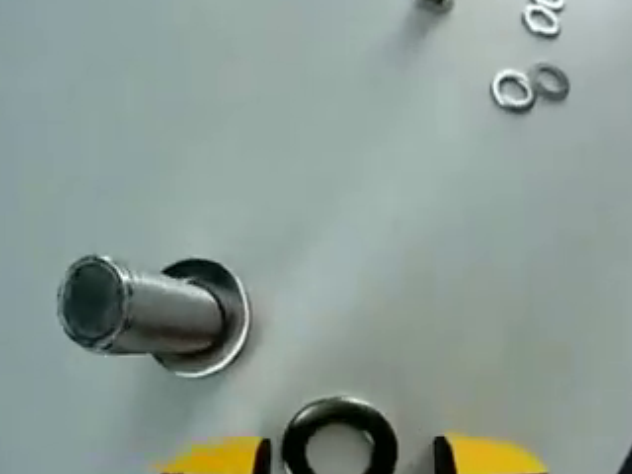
The surface at (623, 334) lies at roughly 0.117 metres from the camera.
From the look of it, the surface at (277, 107) is 0.149 metres from the camera.
A string stretched from the surface at (32, 473) to the surface at (496, 234) would measure 0.205 metres.
The estimated depth of the surface at (32, 473) from the camera is 0.123 metres.
In the real scene, the surface at (623, 334) and the surface at (346, 451) are separated by 0.105 metres, point to point.
Of the surface at (388, 139) and the surface at (346, 451), the one nearer the lens is the surface at (346, 451).
